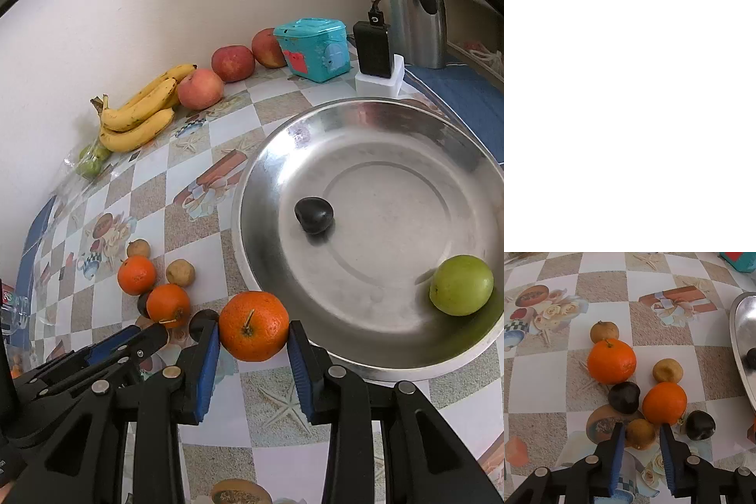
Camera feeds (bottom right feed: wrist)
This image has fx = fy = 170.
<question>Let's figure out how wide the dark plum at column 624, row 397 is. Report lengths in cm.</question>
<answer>About 2.6 cm.</answer>
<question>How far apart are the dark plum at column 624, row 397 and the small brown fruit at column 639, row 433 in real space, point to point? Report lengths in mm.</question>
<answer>My estimate is 32 mm.</answer>
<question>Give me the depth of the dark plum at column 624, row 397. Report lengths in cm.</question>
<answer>About 13.4 cm.</answer>
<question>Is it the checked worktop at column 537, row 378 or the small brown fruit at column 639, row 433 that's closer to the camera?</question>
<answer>That's the small brown fruit.</answer>
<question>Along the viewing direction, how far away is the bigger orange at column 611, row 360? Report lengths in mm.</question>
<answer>Depth: 125 mm.</answer>
